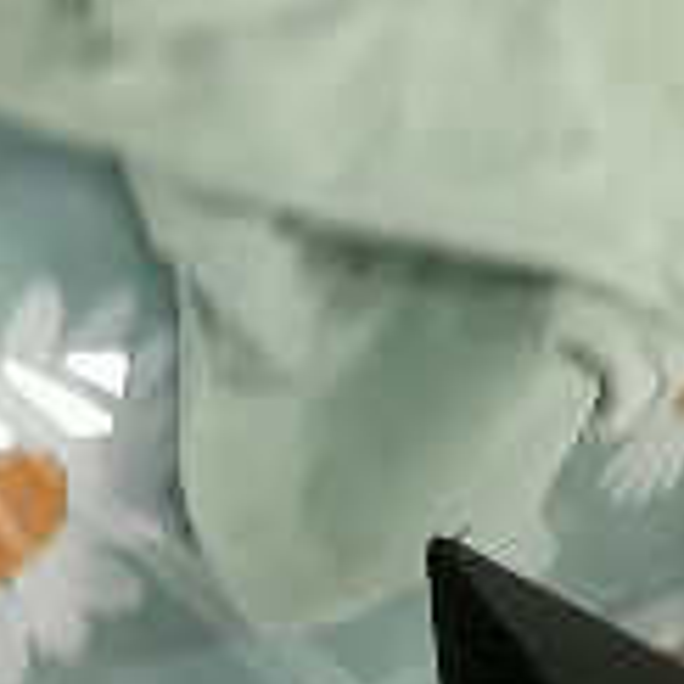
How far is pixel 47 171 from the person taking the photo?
0.814 ft

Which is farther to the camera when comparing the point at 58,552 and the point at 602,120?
the point at 602,120

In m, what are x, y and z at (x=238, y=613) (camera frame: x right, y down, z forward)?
(-0.028, 0.075, 0.367)

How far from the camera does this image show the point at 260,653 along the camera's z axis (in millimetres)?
385

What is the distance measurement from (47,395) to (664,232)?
22.4 centimetres

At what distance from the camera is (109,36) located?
0.804 ft

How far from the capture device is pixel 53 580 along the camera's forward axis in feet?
0.995

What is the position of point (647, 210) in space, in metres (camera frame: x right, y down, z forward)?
(0.090, -0.039, 0.413)

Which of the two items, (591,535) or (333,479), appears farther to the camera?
(591,535)

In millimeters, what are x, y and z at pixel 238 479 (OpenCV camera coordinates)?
(-26, 34, 335)

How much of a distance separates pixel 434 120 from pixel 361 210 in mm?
30

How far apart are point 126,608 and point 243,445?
1.96 inches

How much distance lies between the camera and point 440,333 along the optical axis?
36.8 centimetres

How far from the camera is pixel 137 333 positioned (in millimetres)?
285

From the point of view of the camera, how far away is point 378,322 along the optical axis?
0.347 meters

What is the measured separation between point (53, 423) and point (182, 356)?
0.035 meters

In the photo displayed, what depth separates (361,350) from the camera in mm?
347

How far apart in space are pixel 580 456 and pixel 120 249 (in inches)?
9.70

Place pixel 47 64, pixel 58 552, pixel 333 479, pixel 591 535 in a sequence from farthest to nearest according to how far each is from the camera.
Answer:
pixel 591 535
pixel 333 479
pixel 58 552
pixel 47 64

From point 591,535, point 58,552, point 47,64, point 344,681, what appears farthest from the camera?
point 591,535

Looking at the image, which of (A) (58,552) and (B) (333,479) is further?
(B) (333,479)

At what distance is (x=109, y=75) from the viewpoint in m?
0.249

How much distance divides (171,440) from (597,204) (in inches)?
5.96
